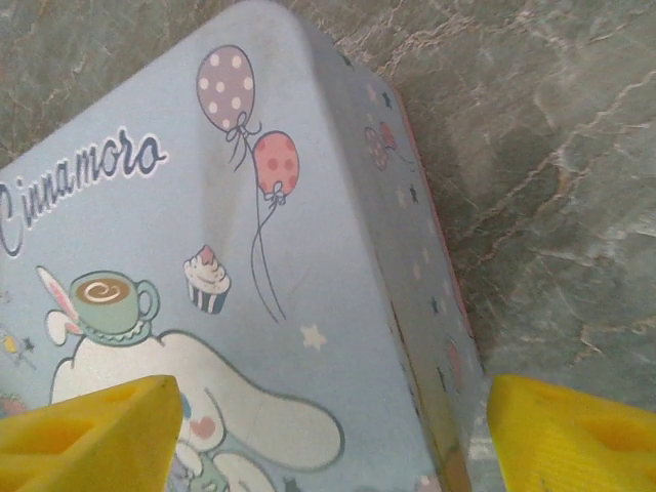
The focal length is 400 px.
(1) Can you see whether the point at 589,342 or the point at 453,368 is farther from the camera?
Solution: The point at 589,342.
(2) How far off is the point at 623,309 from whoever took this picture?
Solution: 12.4 centimetres.
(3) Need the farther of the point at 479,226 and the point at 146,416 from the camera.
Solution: The point at 479,226.
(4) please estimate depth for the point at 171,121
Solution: 9.1 centimetres.
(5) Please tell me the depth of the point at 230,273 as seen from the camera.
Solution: 9.2 centimetres.
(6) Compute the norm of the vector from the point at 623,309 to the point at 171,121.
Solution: 14.1 centimetres.
